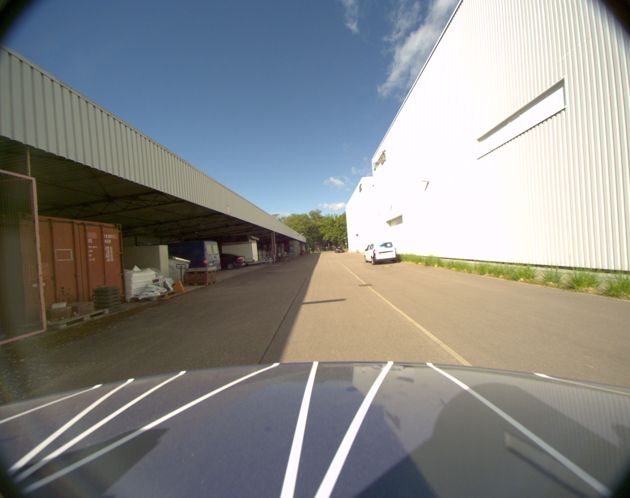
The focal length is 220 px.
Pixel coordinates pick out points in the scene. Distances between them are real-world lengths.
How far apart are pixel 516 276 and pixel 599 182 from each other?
11.8ft

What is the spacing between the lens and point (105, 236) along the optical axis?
6783mm

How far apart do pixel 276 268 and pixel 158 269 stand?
36.9 feet

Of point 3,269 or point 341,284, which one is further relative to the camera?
point 341,284

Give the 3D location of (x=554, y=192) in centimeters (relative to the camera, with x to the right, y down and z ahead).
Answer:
(862, -214, 799)

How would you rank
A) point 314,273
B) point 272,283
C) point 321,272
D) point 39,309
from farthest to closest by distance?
point 321,272
point 314,273
point 272,283
point 39,309

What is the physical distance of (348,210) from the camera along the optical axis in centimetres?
6994

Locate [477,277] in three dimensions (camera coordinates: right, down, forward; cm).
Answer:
(649, 102, 889)

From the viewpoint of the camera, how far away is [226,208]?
1365 cm

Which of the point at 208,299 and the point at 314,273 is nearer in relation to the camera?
the point at 208,299

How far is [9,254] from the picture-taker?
186 inches

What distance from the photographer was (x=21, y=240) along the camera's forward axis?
4880 mm

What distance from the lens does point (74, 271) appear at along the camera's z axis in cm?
590

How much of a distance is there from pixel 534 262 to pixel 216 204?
15087 millimetres

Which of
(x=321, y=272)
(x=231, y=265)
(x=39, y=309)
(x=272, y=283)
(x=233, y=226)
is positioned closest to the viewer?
(x=39, y=309)

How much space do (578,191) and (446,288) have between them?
16.8 ft

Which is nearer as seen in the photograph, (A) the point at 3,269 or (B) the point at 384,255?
(A) the point at 3,269

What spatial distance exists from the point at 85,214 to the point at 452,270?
22123 millimetres

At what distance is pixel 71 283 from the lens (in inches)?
230

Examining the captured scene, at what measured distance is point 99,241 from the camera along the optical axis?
6597 mm

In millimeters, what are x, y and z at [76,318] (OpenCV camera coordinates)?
(-5758, 1616, 5323)

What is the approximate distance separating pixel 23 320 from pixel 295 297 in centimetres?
638

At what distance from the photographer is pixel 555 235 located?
318 inches
